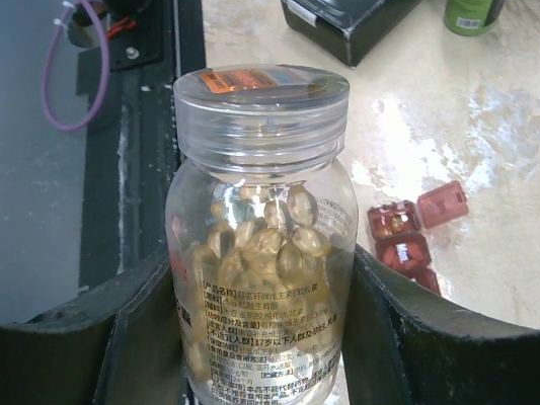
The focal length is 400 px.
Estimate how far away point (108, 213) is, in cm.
41.5
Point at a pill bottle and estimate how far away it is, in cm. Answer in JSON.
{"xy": [262, 211], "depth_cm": 8.4}
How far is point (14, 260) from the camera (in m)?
0.43
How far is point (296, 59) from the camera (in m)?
0.43
